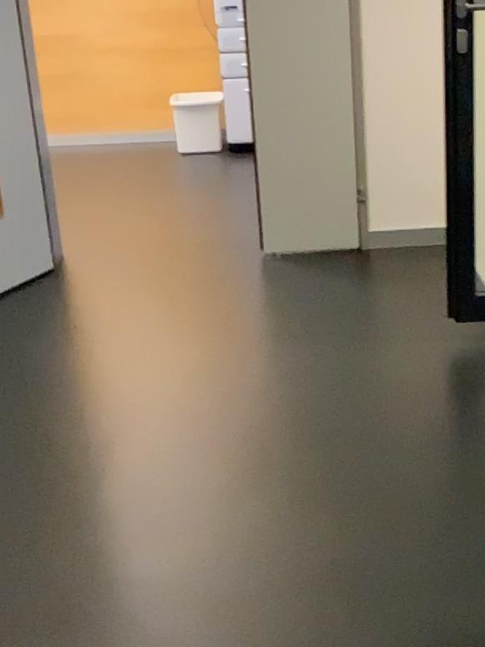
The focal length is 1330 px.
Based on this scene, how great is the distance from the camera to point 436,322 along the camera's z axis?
4680mm

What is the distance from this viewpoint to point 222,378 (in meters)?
4.27

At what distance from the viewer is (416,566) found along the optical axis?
9.55 feet

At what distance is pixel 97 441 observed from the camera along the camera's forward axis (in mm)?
3833

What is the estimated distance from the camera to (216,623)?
2756 millimetres

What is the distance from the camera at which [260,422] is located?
12.6 feet

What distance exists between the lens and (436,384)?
4021 mm

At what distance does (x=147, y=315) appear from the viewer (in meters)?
5.05
